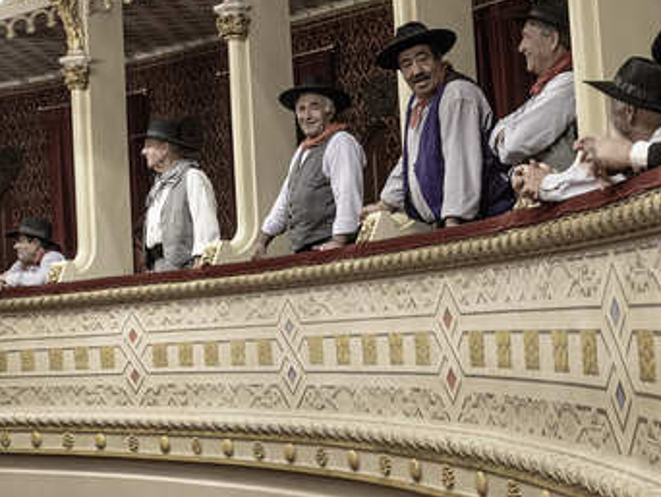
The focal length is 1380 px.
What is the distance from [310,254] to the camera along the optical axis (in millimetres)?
6989

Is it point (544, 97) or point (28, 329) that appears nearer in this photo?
point (544, 97)

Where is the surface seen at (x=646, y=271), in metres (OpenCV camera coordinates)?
(0.86, 0.06, 3.72)

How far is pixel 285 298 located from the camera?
737cm

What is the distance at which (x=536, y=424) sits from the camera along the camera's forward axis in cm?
493

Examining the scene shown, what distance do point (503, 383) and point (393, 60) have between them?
205cm

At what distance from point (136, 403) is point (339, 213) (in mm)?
2338

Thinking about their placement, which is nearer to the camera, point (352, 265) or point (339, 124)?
point (352, 265)

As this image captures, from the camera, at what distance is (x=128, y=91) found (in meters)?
15.3

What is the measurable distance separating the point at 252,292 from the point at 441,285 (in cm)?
203

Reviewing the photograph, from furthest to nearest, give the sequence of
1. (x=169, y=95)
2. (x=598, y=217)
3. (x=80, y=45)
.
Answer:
(x=169, y=95)
(x=80, y=45)
(x=598, y=217)

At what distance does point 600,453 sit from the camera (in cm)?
431

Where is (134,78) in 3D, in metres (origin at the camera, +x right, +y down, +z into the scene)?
(-2.15, -1.87, 15.30)

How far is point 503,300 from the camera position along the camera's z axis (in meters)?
5.16

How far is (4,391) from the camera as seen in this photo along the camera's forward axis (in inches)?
396

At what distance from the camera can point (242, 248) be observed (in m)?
9.52

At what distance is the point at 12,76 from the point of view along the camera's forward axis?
1612 centimetres

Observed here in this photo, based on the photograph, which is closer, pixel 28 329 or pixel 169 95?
pixel 28 329

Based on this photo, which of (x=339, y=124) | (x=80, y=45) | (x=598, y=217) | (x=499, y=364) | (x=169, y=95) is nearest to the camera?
(x=598, y=217)

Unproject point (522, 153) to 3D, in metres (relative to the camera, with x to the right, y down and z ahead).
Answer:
(0.77, -0.38, 5.47)

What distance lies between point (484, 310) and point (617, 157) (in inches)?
64.0

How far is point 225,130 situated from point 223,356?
6.89m

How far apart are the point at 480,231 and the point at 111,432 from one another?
179 inches
